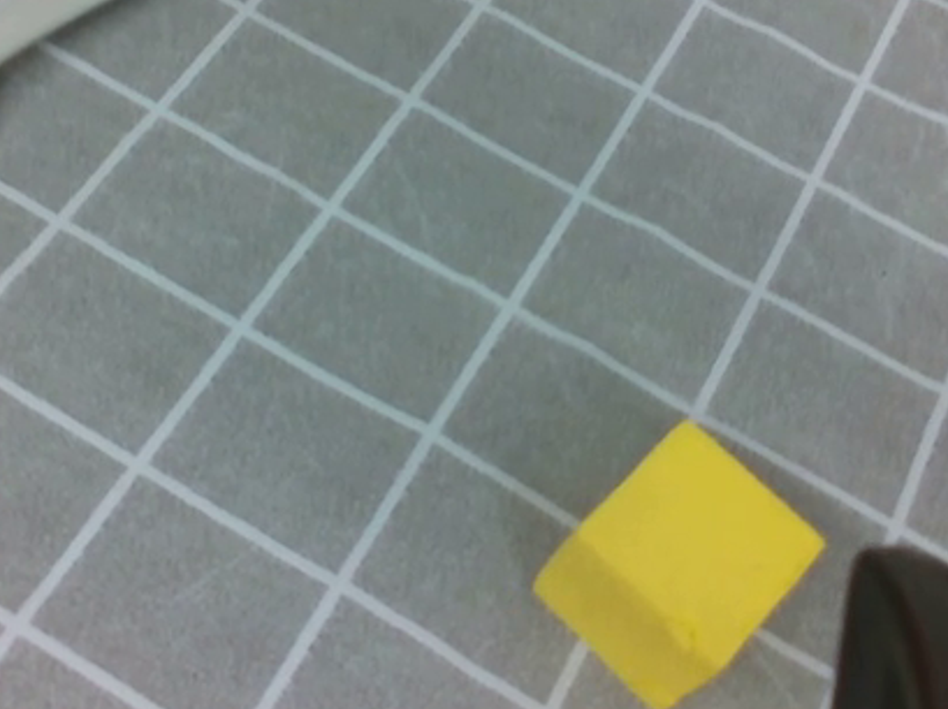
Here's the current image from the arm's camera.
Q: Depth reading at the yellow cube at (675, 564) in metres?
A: Around 0.246 m.
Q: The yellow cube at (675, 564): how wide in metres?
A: Around 0.045 m.
